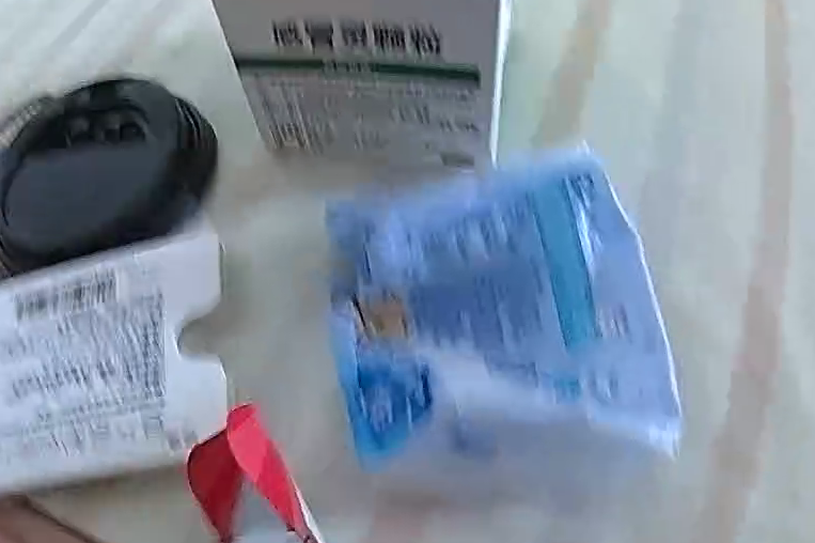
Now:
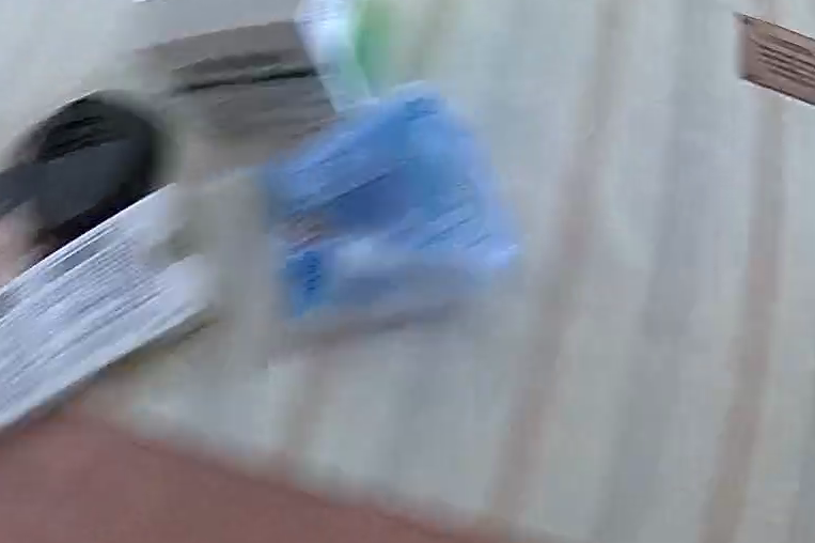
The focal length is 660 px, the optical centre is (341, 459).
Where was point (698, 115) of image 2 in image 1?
out of view
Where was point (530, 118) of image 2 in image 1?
[703, 206]
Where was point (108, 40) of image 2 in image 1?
[147, 13]
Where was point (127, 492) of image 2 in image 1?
out of view
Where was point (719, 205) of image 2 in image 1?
out of view
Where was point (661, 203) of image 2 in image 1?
out of view
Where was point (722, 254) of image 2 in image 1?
out of view
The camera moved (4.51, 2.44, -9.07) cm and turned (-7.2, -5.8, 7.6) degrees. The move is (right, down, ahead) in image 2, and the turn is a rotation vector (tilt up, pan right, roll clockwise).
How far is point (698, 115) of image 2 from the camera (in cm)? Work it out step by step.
Match in image 1: out of view, so can't triangulate
Estimated depth ~ 23.9 cm
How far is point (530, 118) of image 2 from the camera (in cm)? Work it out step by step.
Match in image 1: (703, 206)
Lens distortion: too large to triangulate
Estimated depth ~ 25.4 cm
